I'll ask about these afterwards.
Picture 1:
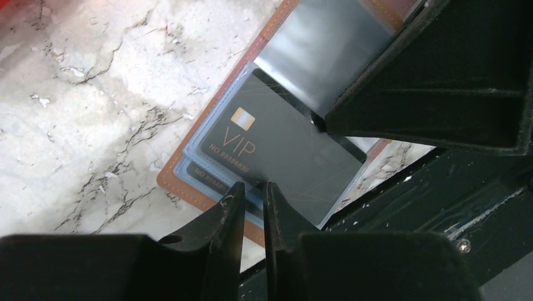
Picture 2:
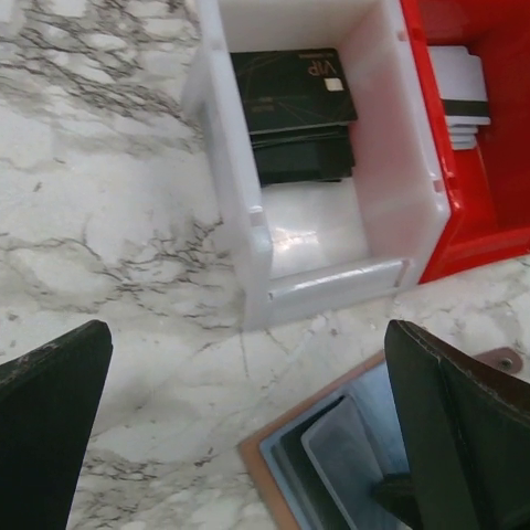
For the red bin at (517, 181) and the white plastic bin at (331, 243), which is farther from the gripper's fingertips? the red bin
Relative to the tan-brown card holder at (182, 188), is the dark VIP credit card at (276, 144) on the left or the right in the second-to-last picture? right
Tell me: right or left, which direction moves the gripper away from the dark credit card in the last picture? left
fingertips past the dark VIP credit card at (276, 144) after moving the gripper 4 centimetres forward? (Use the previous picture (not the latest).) yes
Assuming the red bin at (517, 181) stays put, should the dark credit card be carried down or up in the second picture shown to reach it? down
